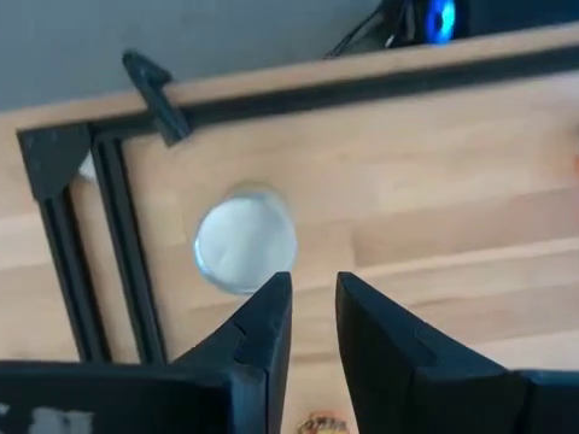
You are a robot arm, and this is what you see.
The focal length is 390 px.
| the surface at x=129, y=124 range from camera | 32 cm |
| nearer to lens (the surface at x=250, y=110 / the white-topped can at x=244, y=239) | the white-topped can at x=244, y=239 |
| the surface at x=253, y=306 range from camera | 8 cm |
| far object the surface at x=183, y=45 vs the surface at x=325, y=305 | the surface at x=183, y=45 |
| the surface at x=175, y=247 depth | 36 cm |
